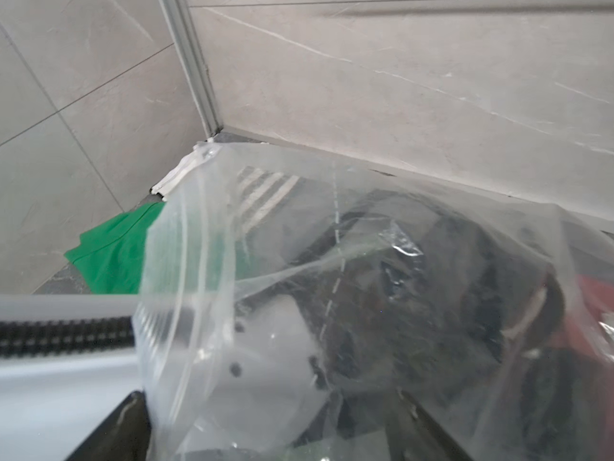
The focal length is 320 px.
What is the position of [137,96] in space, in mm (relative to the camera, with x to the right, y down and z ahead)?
(-330, -243, 591)

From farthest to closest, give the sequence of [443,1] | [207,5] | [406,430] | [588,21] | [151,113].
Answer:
[151,113]
[207,5]
[443,1]
[588,21]
[406,430]

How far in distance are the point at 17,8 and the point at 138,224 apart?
330 millimetres

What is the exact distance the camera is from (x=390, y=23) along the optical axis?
0.425 meters

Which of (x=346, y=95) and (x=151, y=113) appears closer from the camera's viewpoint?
(x=346, y=95)

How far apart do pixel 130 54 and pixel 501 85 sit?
23.33 inches

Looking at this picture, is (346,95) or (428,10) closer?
(428,10)

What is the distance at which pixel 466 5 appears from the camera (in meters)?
0.374

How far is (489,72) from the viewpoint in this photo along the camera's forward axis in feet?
1.333

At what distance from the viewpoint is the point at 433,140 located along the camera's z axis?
49.9 cm

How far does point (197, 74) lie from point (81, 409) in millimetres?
702

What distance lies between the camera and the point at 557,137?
41.5cm

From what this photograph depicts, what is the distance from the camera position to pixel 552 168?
0.440 m

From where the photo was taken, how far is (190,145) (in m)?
0.727

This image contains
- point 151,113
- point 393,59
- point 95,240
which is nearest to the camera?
point 393,59

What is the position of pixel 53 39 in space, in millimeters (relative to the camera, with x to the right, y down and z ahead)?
(-394, -275, 455)

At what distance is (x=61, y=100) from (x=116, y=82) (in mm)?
99

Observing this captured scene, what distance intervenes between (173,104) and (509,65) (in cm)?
58.7

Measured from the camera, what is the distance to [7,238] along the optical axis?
19.05 inches

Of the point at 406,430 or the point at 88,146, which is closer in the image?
the point at 406,430

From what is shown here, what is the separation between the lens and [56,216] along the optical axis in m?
0.534

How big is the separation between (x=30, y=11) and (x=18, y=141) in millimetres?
178

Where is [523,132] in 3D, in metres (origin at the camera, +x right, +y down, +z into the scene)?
(0.269, -0.115, 0.431)
